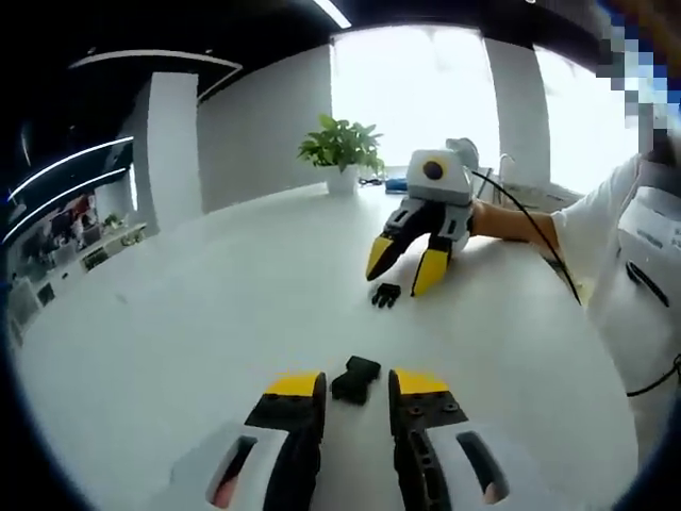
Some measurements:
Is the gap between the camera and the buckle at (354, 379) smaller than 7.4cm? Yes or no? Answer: no
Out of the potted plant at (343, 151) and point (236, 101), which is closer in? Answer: The closer one is the potted plant at (343, 151).
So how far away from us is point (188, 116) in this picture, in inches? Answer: Roughly 75.8in.
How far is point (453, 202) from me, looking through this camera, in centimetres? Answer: Roughly 24.4cm.
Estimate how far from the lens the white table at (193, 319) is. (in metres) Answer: Somewhere near 0.184m.
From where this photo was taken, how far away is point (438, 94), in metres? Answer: 1.698m, roughly.
